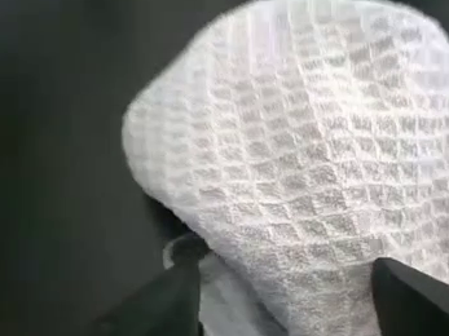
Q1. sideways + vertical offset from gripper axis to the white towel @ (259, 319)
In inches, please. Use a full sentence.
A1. The horizontal and vertical correction to target the white towel @ (259, 319) is 0.3 inches left and 1.0 inches down.

